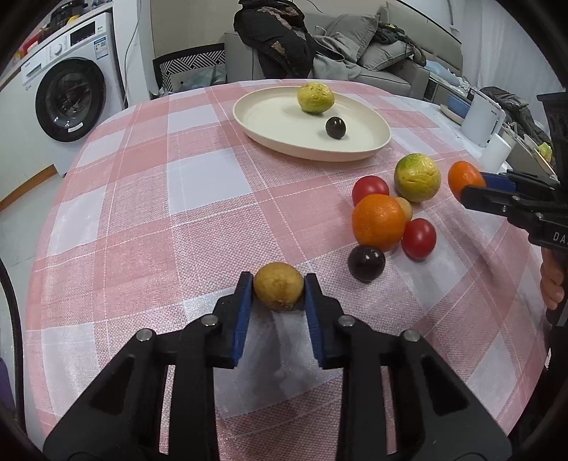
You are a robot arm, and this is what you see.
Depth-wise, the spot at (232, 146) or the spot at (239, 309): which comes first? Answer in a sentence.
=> It looks like the spot at (239, 309) is nearer.
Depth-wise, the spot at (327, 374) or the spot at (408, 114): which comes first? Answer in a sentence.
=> It looks like the spot at (327, 374) is nearer.
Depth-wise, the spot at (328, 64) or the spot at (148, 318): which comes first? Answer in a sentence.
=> It looks like the spot at (148, 318) is nearer.
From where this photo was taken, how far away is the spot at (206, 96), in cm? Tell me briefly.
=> 33.1 cm from the camera.
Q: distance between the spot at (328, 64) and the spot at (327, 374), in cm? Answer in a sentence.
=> I'd say 116.1 cm.
